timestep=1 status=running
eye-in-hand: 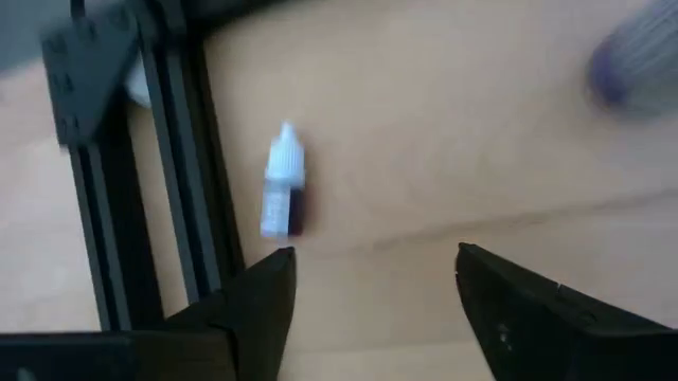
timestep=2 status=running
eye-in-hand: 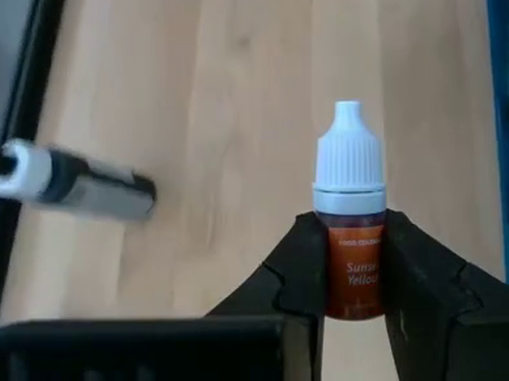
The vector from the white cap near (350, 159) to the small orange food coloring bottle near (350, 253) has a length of two centimetres.
